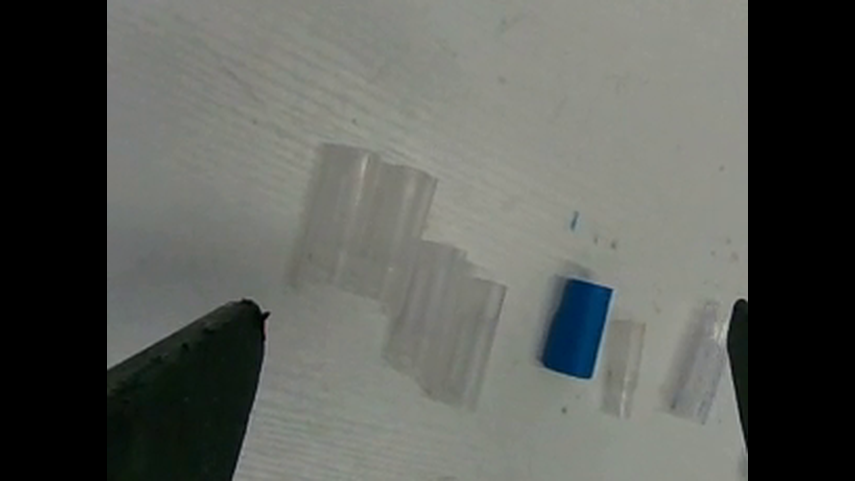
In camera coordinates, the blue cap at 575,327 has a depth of 10.4 inches.
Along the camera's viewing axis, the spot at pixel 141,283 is 8.9 inches out.
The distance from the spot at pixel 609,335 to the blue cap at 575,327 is 0.9 inches.
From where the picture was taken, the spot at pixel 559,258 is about 10.6 inches away.
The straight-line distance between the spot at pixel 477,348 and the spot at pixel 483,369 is 0.3 inches.
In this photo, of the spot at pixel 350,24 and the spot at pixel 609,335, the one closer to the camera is the spot at pixel 350,24.
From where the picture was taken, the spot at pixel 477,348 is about 10.3 inches away.
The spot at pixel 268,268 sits 9.3 inches from the camera.
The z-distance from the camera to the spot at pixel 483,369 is 10.4 inches.
